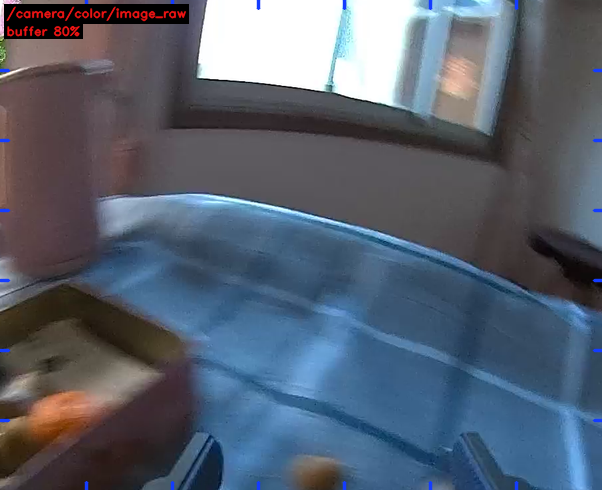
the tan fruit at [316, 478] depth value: 0.17 m
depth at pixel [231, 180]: 1.31 m
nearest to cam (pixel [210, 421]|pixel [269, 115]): Pixel [210, 421]
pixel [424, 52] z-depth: 1.69 m
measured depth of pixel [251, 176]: 1.35 m
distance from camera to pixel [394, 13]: 1.53 m
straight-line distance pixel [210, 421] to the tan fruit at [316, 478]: 0.08 m
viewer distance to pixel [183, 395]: 0.21 m
